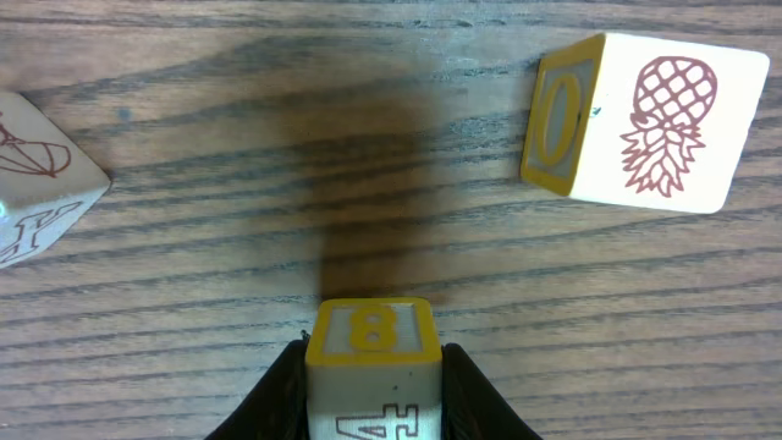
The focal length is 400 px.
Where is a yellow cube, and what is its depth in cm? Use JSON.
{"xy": [373, 361], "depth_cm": 8.0}
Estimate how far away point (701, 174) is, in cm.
7.3
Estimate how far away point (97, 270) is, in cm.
10.7
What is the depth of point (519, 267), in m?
0.109
